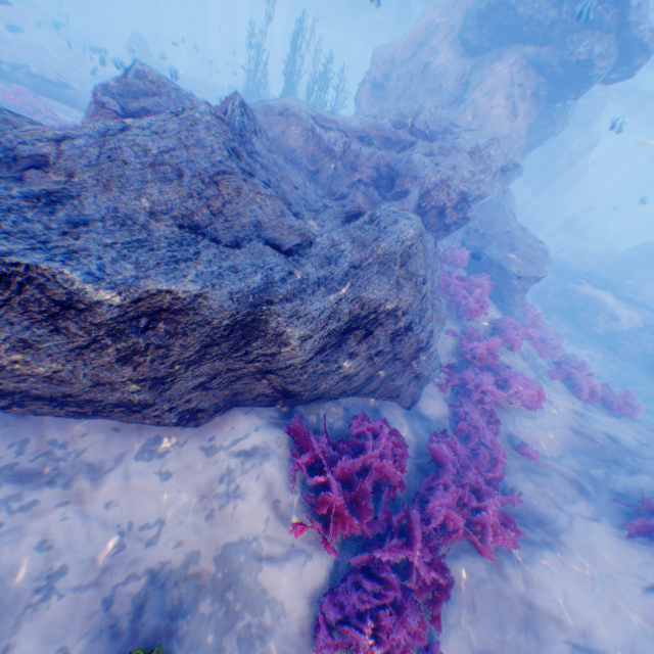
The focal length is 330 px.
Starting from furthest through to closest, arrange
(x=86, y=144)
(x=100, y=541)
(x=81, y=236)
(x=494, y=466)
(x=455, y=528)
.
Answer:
1. (x=494, y=466)
2. (x=455, y=528)
3. (x=86, y=144)
4. (x=100, y=541)
5. (x=81, y=236)

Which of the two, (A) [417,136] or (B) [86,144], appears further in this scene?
(A) [417,136]

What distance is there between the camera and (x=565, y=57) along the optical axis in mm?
12820

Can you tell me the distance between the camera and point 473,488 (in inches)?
233

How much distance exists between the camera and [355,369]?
523cm

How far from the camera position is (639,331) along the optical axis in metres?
18.2

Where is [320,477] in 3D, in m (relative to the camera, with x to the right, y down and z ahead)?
(-0.09, 2.02, 4.39)

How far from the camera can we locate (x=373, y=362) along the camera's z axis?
17.9 feet

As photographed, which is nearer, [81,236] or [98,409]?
[81,236]

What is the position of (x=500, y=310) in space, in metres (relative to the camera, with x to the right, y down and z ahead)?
(7.26, -0.71, 13.71)

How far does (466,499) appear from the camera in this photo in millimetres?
5613

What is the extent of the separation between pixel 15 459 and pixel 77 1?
200 ft

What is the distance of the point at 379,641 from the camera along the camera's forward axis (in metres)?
3.64

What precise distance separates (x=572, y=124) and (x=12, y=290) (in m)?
34.8

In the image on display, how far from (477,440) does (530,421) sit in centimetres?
247

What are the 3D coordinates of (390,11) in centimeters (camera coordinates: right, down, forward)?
(620, -3062, 3177)

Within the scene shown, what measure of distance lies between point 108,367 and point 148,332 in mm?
578

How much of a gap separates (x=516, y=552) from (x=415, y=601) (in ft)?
9.93

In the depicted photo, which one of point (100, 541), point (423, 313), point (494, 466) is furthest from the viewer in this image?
point (494, 466)

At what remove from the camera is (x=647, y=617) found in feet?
17.7

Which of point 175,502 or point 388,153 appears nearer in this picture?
point 175,502

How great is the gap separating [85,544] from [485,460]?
7.04 metres

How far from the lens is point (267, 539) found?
4.07 m
